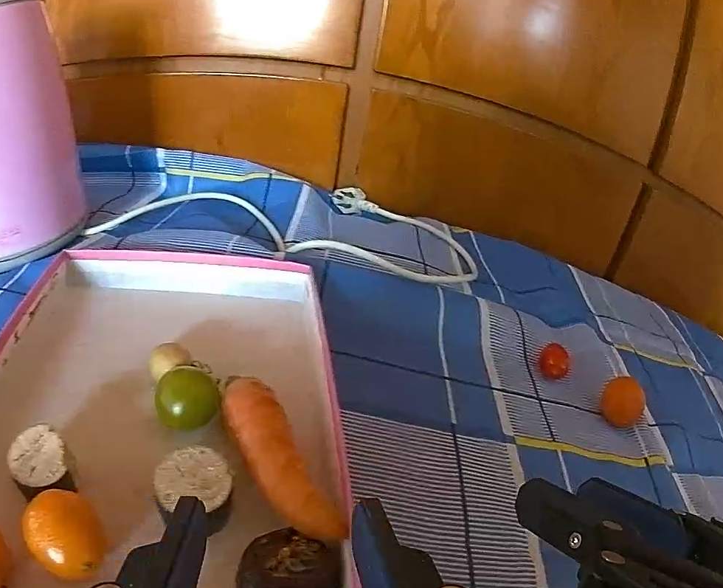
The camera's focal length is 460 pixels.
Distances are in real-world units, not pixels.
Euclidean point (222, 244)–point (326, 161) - 8.2 in
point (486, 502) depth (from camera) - 8.8 in
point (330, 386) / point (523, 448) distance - 5.5 in
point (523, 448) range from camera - 10.6 in
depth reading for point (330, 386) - 8.9 in
